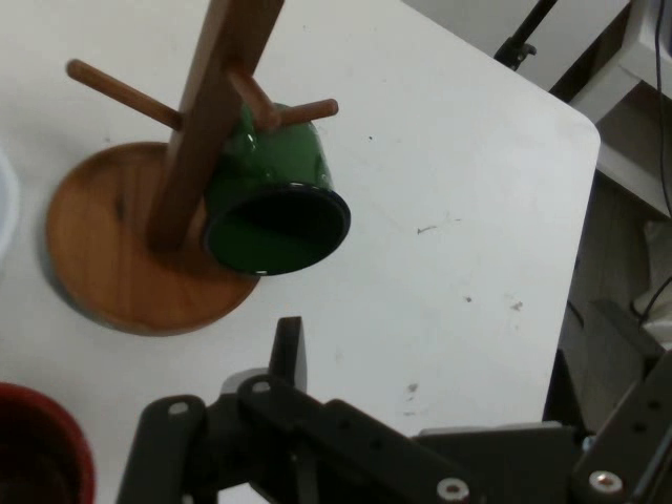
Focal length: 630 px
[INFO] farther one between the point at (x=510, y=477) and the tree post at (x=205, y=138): The tree post at (x=205, y=138).
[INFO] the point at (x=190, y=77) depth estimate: 31.8 cm.
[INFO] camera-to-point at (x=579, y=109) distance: 115.3 cm.
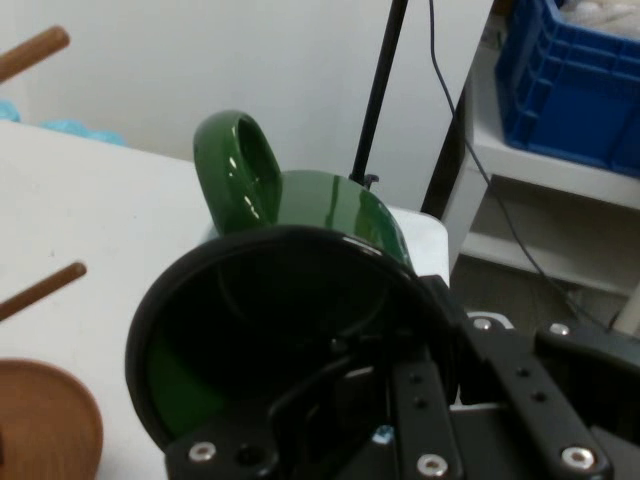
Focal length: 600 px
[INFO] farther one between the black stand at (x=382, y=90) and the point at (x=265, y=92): The point at (x=265, y=92).
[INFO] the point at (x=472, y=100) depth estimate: 123.1 cm.
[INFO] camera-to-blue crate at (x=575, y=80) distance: 99.9 cm.
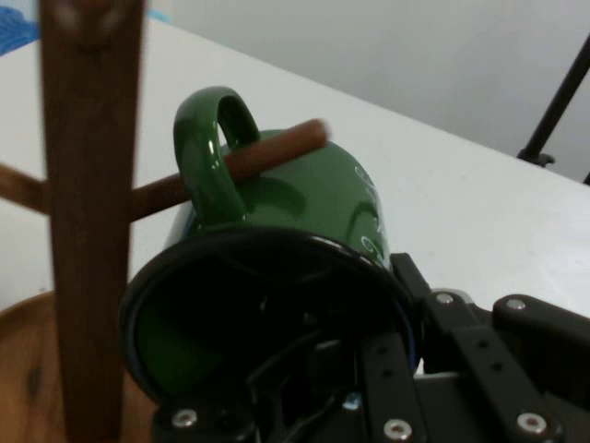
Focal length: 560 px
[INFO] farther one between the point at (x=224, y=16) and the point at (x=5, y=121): The point at (x=224, y=16).
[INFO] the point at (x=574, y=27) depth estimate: 79.9 cm.
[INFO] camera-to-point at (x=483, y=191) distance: 48.9 cm.
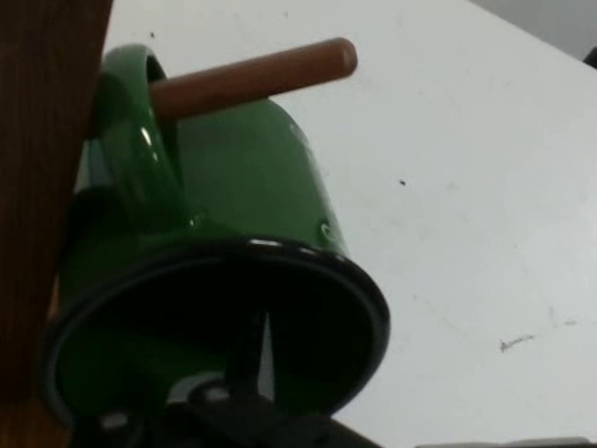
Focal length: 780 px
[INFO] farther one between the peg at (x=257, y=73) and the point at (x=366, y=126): The point at (x=366, y=126).
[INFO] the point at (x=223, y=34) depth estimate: 44.4 cm.
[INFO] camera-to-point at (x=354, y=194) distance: 40.1 cm.
